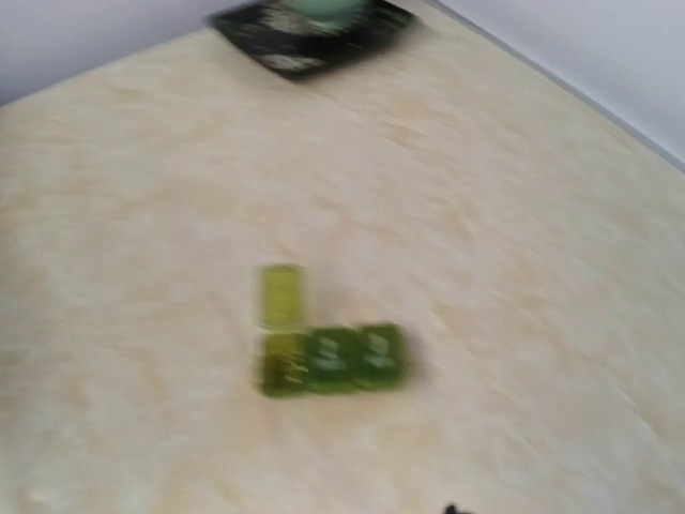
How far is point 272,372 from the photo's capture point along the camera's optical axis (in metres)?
0.32

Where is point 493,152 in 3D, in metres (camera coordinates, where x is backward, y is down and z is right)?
(-0.470, -0.093, 0.139)

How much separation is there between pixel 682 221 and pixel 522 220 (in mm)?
139

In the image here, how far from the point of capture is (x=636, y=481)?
27.9 centimetres

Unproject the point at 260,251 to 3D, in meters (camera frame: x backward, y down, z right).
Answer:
(-0.413, -0.005, -0.058)

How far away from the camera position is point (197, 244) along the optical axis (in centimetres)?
42.2

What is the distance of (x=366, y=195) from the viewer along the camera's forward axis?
1.459 feet

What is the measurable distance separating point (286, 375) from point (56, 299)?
0.20 metres

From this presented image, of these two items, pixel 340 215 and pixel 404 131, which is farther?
pixel 404 131

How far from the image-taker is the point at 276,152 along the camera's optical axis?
48.8 cm

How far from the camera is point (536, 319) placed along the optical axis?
356mm

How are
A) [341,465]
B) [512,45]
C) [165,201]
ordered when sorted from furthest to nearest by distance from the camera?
[512,45] → [165,201] → [341,465]

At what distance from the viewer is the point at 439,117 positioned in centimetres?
50.9

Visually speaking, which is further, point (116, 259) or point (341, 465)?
point (116, 259)

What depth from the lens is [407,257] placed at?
0.40m

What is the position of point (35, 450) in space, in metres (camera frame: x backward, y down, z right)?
(-0.315, 0.124, -0.195)

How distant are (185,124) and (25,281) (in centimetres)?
22.0

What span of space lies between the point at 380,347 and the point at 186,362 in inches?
5.13

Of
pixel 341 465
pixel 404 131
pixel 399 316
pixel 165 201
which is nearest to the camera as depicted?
pixel 341 465

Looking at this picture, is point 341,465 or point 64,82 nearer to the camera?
point 341,465

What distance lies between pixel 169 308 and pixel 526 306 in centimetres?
25.1

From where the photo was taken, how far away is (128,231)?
0.44 m

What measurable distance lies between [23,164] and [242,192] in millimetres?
255
